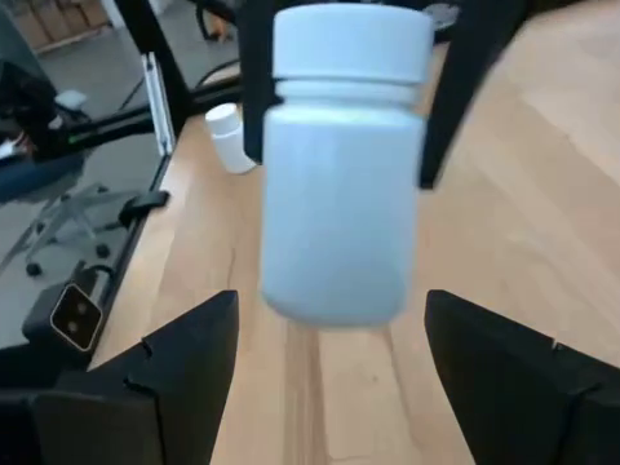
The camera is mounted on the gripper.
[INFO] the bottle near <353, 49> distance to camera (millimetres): 83
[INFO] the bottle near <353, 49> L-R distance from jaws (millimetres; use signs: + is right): +2
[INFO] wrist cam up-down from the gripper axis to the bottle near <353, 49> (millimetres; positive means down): -61
